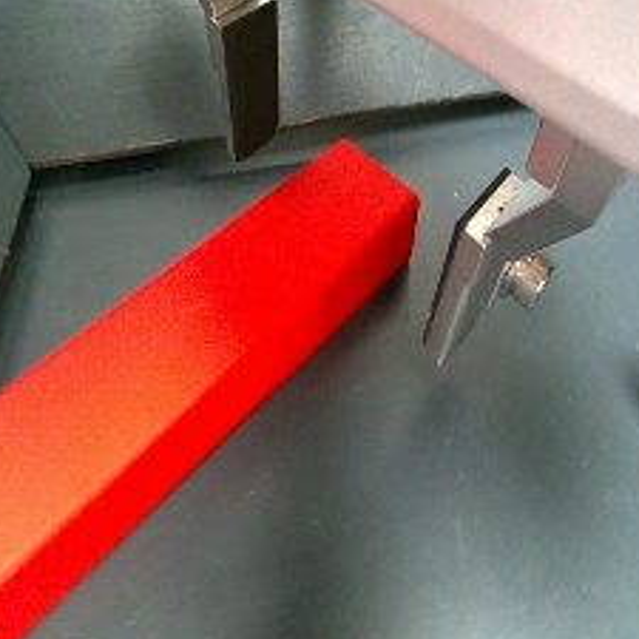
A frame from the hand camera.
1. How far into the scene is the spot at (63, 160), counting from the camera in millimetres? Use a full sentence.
The range from the camera to the spot at (63, 160) is 186 millimeters.
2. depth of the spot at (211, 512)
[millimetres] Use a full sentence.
By my estimate, the spot at (211, 512) is 123 millimeters from the camera.
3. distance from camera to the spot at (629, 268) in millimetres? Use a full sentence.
Along the camera's viewing axis, the spot at (629, 268) is 168 millimeters out.
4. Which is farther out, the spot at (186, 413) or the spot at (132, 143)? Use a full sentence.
From the camera's viewpoint, the farther of the spot at (186, 413) and the spot at (132, 143) is the spot at (132, 143).
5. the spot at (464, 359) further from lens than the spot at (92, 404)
yes
